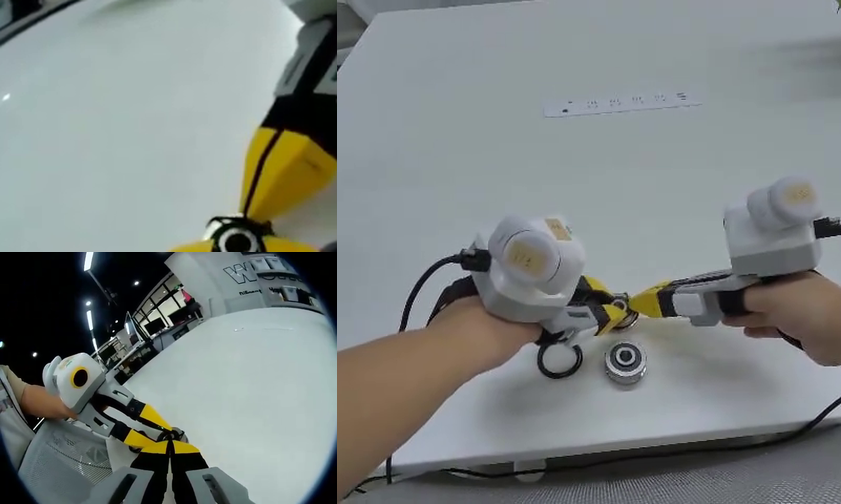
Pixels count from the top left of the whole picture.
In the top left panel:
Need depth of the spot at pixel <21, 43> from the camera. 29.6 in
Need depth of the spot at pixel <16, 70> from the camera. 20.4 in
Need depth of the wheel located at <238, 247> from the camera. 4.6 in
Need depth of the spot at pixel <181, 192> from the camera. 7.0 in
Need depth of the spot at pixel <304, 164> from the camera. 4.2 in
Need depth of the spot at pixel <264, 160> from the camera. 4.8 in
